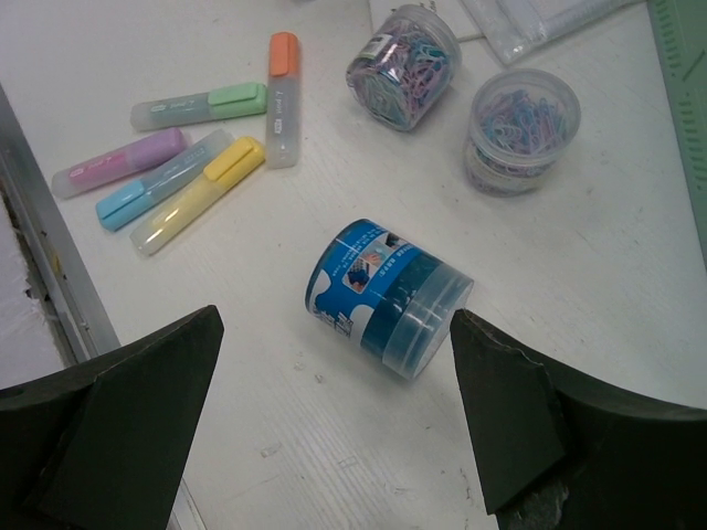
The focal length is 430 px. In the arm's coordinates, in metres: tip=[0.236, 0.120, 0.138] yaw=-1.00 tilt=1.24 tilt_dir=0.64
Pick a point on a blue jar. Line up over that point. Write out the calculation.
Blue jar: at (377, 287)
Going straight down, the gripper lands at: (371, 356)
Gap right in the picture ≈ 0.006 m
Gap up in the picture ≈ 0.030 m
Picture right, in the arm's axes = (cos(yaw), sin(yaw)) = (cos(-1.00), sin(-1.00)) = (0.540, -0.841)
Picture up, in the arm's axes = (-sin(yaw), cos(yaw)) = (0.841, 0.540)
Move = gap right × picture right + gap up × picture up = 0.006 × (0.540, -0.841) + 0.030 × (0.841, 0.540) = (0.028, 0.011) m
Goal = tip + move = (0.236, 0.120) + (0.028, 0.011) = (0.264, 0.131) m
Length of the move = √(0.028² + 0.011²) = 0.030 m
Lined up to begin with (within 0.02 m)? 0.030 ≥ 0.02, so no
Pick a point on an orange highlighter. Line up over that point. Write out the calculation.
Orange highlighter: at (283, 88)
Going straight down, the gripper lands at: (371, 356)
Gap right in the picture ≈ -0.071 m
Gap up in the picture ≈ 0.206 m
Picture right, in the arm's axes = (cos(yaw), sin(yaw)) = (cos(-1.00), sin(-1.00)) = (0.540, -0.841)
Picture up, in the arm's axes = (-sin(yaw), cos(yaw)) = (0.841, 0.540)
Move = gap right × picture right + gap up × picture up = -0.071 × (0.540, -0.841) + 0.206 × (0.841, 0.540) = (0.135, 0.171) m
Goal = tip + move = (0.236, 0.120) + (0.135, 0.171) = (0.371, 0.291) m
Length of the move = √(0.135² + 0.171²) = 0.218 m
Lined up to begin with (within 0.02 m)? 0.218 ≥ 0.02, so no
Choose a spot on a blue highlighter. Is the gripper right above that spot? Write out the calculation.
Blue highlighter: at (146, 192)
Going straight down, the gripper lands at: (371, 356)
Gap right in the picture ≈ -0.176 m
Gap up in the picture ≈ 0.130 m
Picture right, in the arm's axes = (cos(yaw), sin(yaw)) = (cos(-1.00), sin(-1.00)) = (0.540, -0.841)
Picture up, in the arm's axes = (-sin(yaw), cos(yaw)) = (0.841, 0.540)
Move = gap right × picture right + gap up × picture up = -0.176 × (0.540, -0.841) + 0.130 × (0.841, 0.540) = (0.014, 0.218) m
Goal = tip + move = (0.236, 0.120) + (0.014, 0.218) = (0.250, 0.338) m
Length of the move = √(0.014² + 0.218²) = 0.218 m
Lined up (within 0.02 m)? 0.218 ≥ 0.02, so no
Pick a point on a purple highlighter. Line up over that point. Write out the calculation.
Purple highlighter: at (150, 151)
Going straight down, the gripper lands at: (371, 356)
Gap right in the picture ≈ -0.175 m
Gap up in the picture ≈ 0.164 m
Picture right, in the arm's axes = (cos(yaw), sin(yaw)) = (cos(-1.00), sin(-1.00)) = (0.540, -0.841)
Picture up, in the arm's axes = (-sin(yaw), cos(yaw)) = (0.841, 0.540)
Move = gap right × picture right + gap up × picture up = -0.175 × (0.540, -0.841) + 0.164 × (0.841, 0.540) = (0.043, 0.236) m
Goal = tip + move = (0.236, 0.120) + (0.043, 0.236) = (0.279, 0.356) m
Length of the move = √(0.043² + 0.236²) = 0.240 m
Lined up to begin with (within 0.02 m)? 0.240 ≥ 0.02, so no
